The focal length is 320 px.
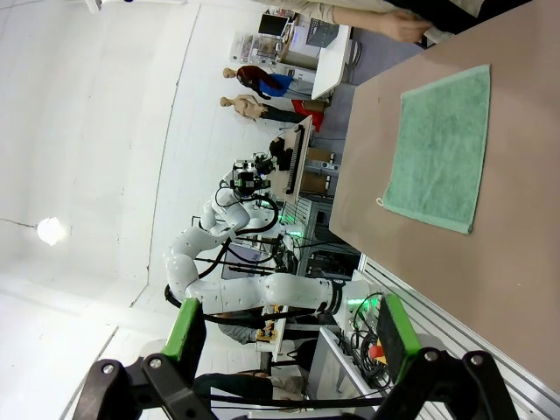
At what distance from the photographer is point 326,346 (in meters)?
1.255

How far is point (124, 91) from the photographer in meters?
4.826

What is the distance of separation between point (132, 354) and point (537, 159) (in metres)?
4.047

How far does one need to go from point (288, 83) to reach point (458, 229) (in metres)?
4.643

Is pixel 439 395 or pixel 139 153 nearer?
pixel 439 395

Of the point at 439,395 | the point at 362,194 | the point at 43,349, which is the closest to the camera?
the point at 439,395

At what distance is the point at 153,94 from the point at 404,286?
529.7 cm

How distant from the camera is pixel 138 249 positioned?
16.971ft

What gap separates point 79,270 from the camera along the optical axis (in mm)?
5005

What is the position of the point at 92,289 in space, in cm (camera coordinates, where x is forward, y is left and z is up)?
(456.4, 316.0, -126.2)

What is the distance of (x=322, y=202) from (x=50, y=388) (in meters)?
3.164

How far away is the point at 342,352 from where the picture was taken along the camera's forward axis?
1.132 meters

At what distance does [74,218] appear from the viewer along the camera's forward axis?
4904 mm

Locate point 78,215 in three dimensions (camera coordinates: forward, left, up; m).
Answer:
(4.913, 3.651, -0.031)

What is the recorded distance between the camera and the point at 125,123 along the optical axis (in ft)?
16.058

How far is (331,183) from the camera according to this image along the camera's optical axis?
374.3 cm

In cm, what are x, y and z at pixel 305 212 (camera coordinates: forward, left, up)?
(225.6, -17.9, 1.3)

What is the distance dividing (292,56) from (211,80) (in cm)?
151.7

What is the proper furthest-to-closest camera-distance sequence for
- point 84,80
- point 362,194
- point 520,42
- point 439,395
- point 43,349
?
point 84,80
point 43,349
point 362,194
point 520,42
point 439,395

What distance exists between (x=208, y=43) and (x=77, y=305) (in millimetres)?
4863

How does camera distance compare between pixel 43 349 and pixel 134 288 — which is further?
pixel 134 288

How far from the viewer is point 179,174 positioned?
5168mm

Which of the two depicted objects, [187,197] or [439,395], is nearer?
[439,395]
